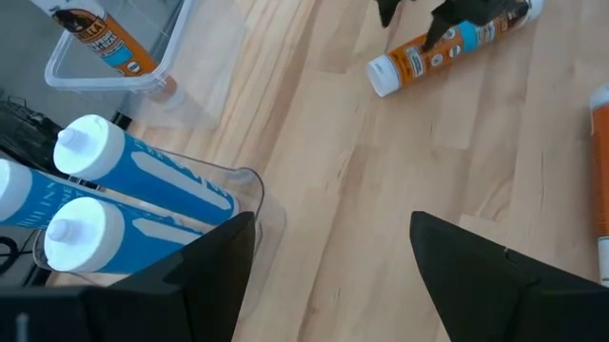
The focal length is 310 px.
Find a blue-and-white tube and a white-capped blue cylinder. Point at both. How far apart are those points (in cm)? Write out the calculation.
Blue-and-white tube: at (36, 193), depth ≈ 24.5 cm
White-capped blue cylinder: at (102, 156), depth ≈ 21.6 cm
Difference across the image ≈ 7.8 cm
Depth difference = 24.5 - 21.6 = 2.9 cm
Straight-line distance = √(difference across the image² + depth difference²) = √(7.8² + 2.9²) = 8.3 cm
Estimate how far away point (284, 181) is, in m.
0.415
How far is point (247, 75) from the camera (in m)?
0.497
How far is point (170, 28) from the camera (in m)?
0.562
